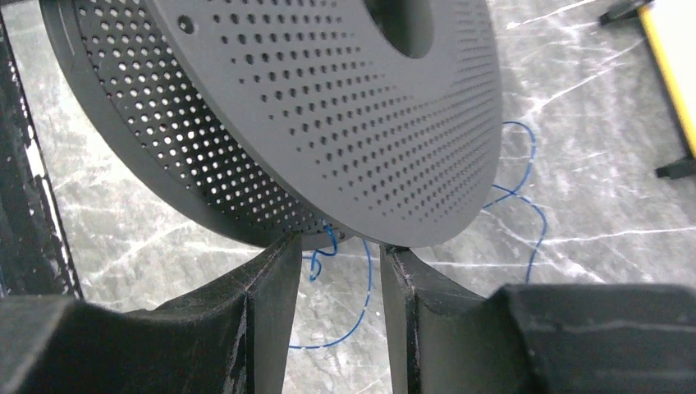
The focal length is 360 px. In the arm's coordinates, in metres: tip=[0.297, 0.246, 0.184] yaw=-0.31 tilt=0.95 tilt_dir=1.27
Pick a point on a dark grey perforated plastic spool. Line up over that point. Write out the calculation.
Dark grey perforated plastic spool: at (155, 122)
Going straight down, the gripper lands at: (351, 231)
Offset right in the image ≈ -0.063 m
Offset up in the image ≈ 0.042 m
Image right, in the arm's axes = (cos(yaw), sin(yaw)) = (cos(-0.31), sin(-0.31)) = (0.952, -0.305)
Image up, in the arm's axes = (-sin(yaw), cos(yaw)) = (0.305, 0.952)
Move = offset right × image right + offset up × image up = -0.063 × (0.952, -0.305) + 0.042 × (0.305, 0.952) = (-0.047, 0.059) m
Goal = tip + move = (0.297, 0.246) + (-0.047, 0.059) = (0.250, 0.305) m
Length of the move = √((-0.047)² + 0.059²) = 0.075 m
Lined up already (within 0.02 m)? 0.075 ≥ 0.02, so no
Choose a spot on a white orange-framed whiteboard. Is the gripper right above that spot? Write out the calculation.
White orange-framed whiteboard: at (658, 20)
Going straight down, the gripper lands at: (351, 231)
Offset right in the image ≈ 0.264 m
Offset up in the image ≈ 0.180 m
Image right, in the arm's axes = (cos(yaw), sin(yaw)) = (cos(-0.31), sin(-0.31)) = (0.952, -0.305)
Image up, in the arm's axes = (-sin(yaw), cos(yaw)) = (0.305, 0.952)
Move = offset right × image right + offset up × image up = 0.264 × (0.952, -0.305) + 0.180 × (0.305, 0.952) = (0.306, 0.091) m
Goal = tip + move = (0.297, 0.246) + (0.306, 0.091) = (0.603, 0.337) m
Length of the move = √(0.306² + 0.091²) = 0.319 m
Lined up (within 0.02 m)? 0.319 ≥ 0.02, so no
